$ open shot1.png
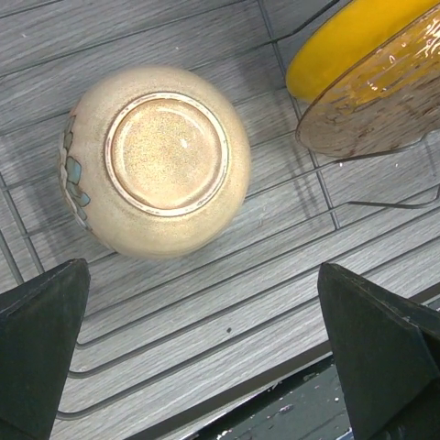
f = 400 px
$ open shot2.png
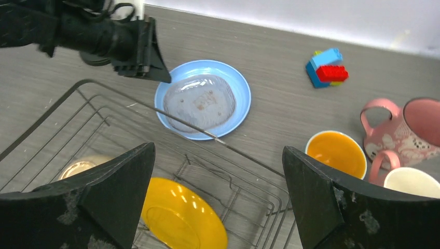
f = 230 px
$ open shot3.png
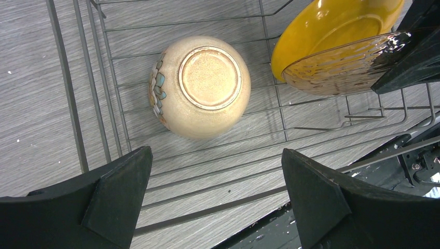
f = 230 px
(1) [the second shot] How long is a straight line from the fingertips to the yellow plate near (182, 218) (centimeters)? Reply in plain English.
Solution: The gap between the jaw tips and the yellow plate near (182, 218) is about 16.4 centimeters.
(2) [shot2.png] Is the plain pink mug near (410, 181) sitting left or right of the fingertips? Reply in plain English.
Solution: The lateral correction needed for the plain pink mug near (410, 181) is to the right.
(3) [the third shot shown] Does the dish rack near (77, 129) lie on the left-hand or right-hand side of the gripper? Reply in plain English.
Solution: For alignment with the dish rack near (77, 129), the direction of travel is left.
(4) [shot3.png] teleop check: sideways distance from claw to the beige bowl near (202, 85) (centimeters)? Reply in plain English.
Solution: The lateral offset of the beige bowl near (202, 85) from the gripper fingertips is 1.2 centimeters left.
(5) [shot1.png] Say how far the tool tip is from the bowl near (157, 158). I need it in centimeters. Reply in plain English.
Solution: The distance separating the bowl near (157, 158) from the fingertips is 6.4 centimeters.
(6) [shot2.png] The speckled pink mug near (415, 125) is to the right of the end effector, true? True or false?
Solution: true
